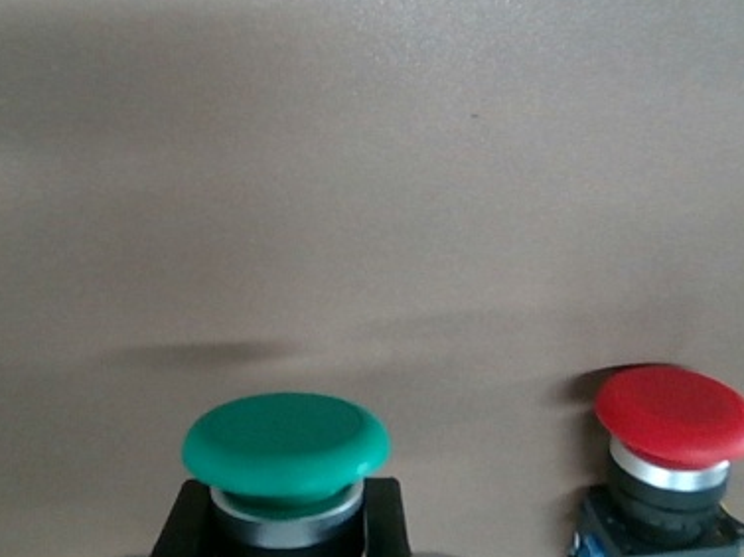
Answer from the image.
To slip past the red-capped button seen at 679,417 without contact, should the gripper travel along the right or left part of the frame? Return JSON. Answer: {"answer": "left"}
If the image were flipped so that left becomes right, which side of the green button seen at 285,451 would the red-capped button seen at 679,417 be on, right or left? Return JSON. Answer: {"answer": "left"}
